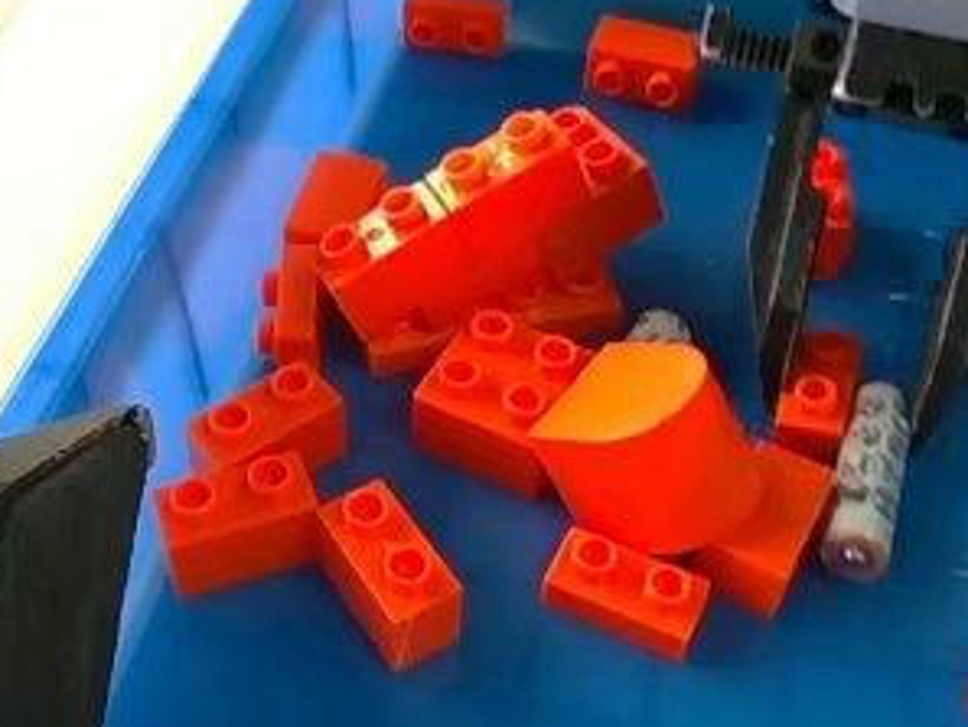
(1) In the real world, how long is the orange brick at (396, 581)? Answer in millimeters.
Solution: 32
